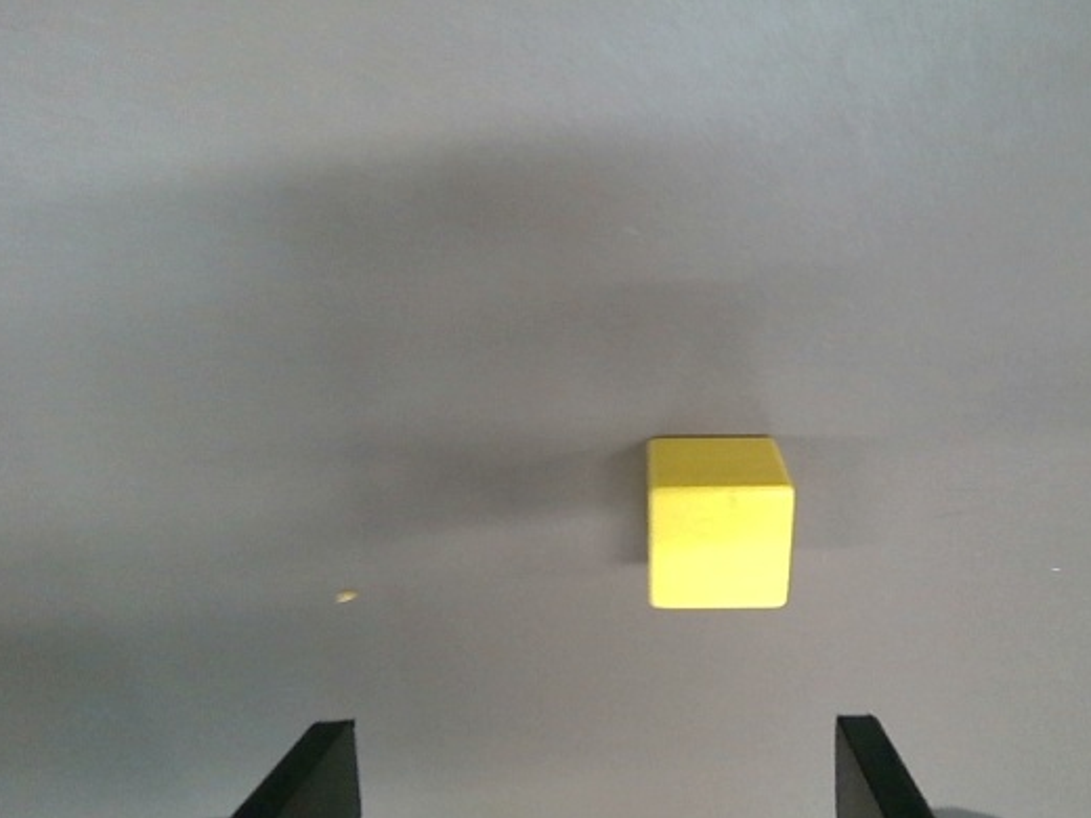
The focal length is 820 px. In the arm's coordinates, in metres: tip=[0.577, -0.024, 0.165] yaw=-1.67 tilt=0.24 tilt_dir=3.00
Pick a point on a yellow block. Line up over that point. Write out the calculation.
Yellow block: pixel (722, 496)
Where the gripper would land: (624, 436)
Gap right in the picture ≈ 0.036 m
Gap up in the picture ≈ -0.004 m
Picture right, in the arm's axes = (cos(yaw), sin(yaw)) = (cos(-1.67), sin(-1.67)) = (-0.099, -0.995)
Picture up, in the arm's axes = (-sin(yaw), cos(yaw)) = (0.995, -0.099)
Move = gap right × picture right + gap up × picture up = 0.036 × (-0.099, -0.995) + (-0.004) × (0.995, -0.099) = (-0.008, -0.035) m
Goal = tip + move = (0.577, -0.024) + (-0.008, -0.035) = (0.569, -0.059) m
Distance to move = √((-0.008)² + (-0.035)²) = 0.036 m
Lined up before the move (within 0.02 m)? 0.036 ≥ 0.02, so no
